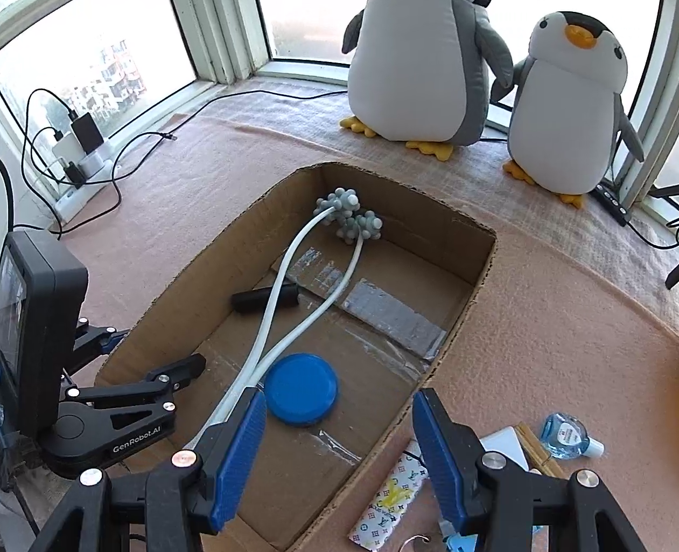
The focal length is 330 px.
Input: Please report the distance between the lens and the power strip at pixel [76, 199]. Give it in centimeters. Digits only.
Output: 39.2
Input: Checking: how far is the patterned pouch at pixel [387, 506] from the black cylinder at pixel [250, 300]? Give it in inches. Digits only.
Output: 6.9
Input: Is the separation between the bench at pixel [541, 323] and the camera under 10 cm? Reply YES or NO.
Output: NO
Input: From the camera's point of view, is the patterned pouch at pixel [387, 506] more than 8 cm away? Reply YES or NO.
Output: YES
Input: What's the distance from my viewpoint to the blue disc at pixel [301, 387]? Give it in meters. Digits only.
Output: 0.205
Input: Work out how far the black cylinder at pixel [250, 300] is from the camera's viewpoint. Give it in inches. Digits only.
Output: 9.8
